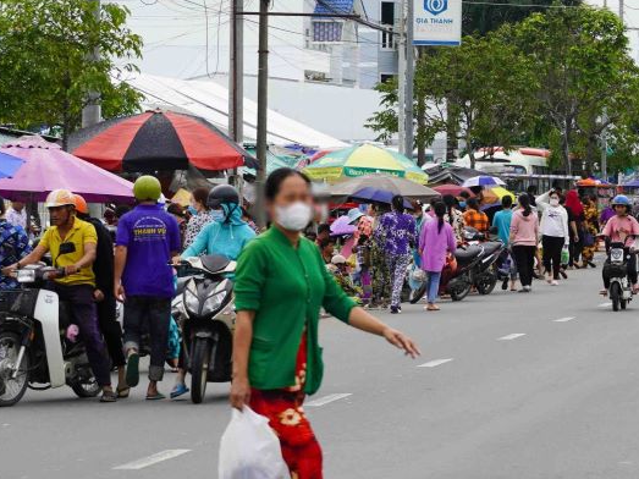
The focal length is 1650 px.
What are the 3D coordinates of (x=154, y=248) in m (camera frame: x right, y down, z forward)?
(-1.38, 0.08, 13.76)

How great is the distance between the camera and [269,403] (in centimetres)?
707

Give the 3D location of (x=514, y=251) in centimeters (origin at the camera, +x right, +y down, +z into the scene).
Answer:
(356, 21, 3020)

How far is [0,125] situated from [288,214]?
1073 inches

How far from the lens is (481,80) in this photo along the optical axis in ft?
177

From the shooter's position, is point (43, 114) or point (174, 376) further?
point (43, 114)

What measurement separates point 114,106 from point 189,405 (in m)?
16.9

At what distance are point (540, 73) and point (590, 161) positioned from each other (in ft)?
24.7

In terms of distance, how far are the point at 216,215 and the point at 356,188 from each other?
1608 cm

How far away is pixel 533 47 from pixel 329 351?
1535 inches

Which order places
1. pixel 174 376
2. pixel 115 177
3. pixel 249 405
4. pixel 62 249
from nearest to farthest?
pixel 249 405 < pixel 62 249 < pixel 174 376 < pixel 115 177

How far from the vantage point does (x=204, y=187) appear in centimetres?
1728

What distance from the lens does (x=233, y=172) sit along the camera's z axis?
33348 millimetres

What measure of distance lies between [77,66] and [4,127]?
5.79 meters

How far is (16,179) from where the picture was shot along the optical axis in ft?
60.3

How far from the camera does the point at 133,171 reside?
25538mm

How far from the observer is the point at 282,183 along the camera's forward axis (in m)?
7.07

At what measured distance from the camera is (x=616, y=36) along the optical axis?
5532 centimetres

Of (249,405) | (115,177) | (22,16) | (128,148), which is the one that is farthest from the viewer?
(22,16)

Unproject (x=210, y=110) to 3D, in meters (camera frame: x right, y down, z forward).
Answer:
(-3.49, -4.13, 52.78)

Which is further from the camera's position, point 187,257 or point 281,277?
point 187,257

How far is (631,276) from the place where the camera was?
80.7 feet

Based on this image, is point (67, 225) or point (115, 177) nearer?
point (67, 225)
